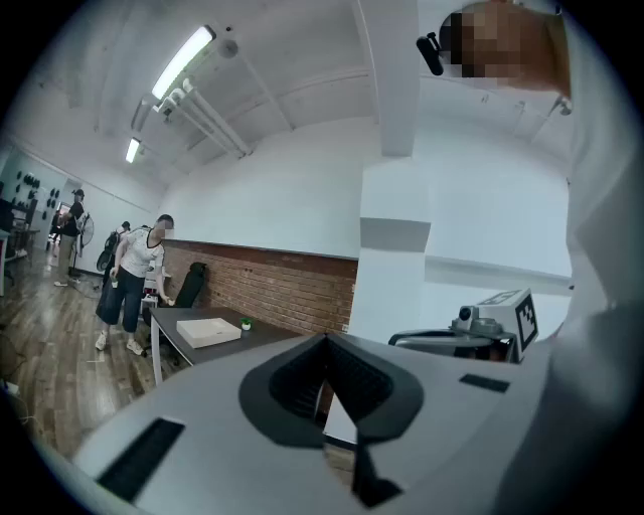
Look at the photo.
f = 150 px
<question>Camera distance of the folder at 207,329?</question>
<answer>69.7 centimetres.</answer>
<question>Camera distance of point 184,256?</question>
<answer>203.1 centimetres.</answer>
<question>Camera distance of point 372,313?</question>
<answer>85.5 centimetres.</answer>
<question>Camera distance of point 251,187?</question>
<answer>158.1 centimetres.</answer>
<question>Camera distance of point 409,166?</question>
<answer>83.7 centimetres.</answer>
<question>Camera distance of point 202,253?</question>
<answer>183.7 centimetres.</answer>
